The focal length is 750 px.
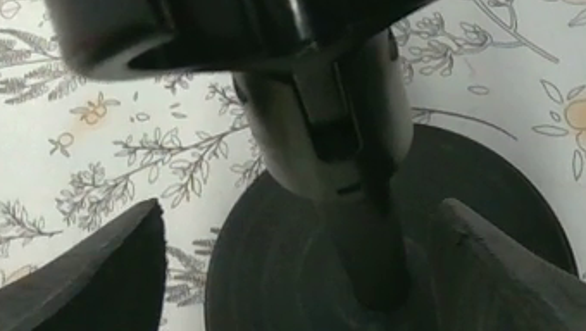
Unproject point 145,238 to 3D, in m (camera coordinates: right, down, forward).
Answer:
(-0.026, 0.013, 0.130)

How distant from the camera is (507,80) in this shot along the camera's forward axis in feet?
0.838

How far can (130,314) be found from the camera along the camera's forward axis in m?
0.120

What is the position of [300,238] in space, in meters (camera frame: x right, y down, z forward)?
(0.002, 0.022, 0.227)

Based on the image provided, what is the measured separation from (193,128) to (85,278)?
173 mm

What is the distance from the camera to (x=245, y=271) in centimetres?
22.9

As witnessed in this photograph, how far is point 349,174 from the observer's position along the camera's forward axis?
106mm

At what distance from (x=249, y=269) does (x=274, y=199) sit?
2.3cm

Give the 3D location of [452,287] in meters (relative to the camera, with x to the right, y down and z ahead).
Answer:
(0.027, 0.020, 0.126)

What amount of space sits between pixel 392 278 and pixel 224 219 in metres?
0.084

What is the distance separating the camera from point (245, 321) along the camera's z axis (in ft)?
0.732

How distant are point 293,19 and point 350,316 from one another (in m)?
0.154

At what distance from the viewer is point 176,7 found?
64 millimetres

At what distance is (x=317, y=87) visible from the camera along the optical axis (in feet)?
0.299

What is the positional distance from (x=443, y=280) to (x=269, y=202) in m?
0.106

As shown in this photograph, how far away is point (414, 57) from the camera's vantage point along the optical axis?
0.871 ft

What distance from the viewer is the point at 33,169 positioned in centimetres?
27.7
